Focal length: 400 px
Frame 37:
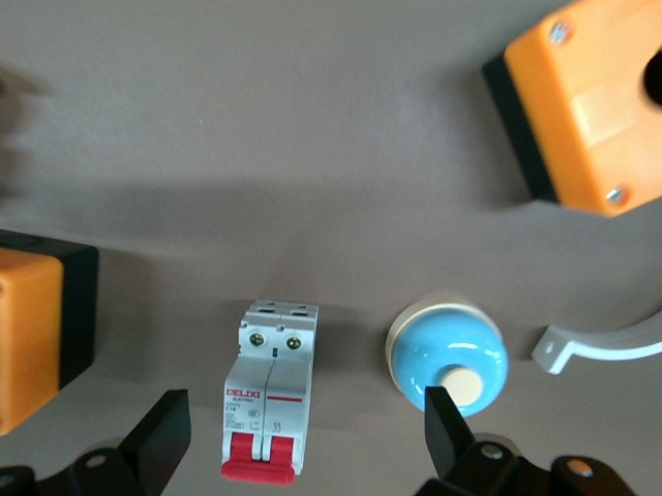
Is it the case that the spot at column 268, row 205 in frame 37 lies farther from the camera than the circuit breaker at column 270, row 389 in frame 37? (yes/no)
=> Yes
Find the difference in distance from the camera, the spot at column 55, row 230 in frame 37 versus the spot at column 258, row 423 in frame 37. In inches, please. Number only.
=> 2.0
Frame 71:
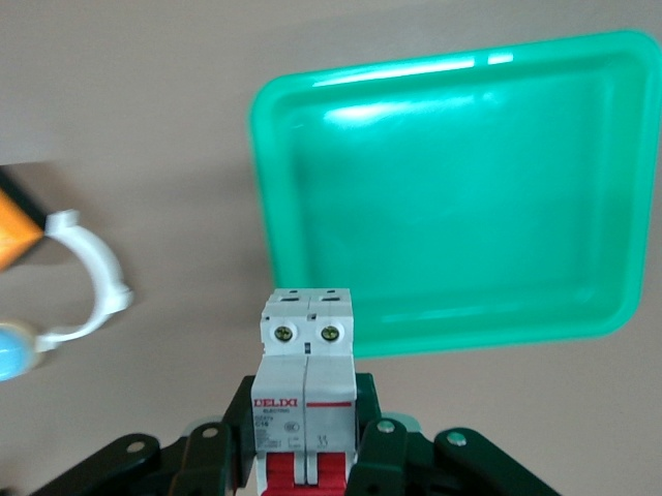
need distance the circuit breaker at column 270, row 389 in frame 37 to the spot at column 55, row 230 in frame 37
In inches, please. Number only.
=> 6.2
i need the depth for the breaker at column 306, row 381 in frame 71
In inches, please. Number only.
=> 5.6
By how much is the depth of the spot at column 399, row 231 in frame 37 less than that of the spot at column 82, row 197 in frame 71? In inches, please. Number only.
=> 6.5
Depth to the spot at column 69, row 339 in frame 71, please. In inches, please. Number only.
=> 16.1
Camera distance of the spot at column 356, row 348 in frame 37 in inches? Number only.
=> 9.2
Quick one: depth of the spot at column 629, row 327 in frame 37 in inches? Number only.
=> 8.9
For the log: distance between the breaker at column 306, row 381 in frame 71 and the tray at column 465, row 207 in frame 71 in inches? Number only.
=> 11.2
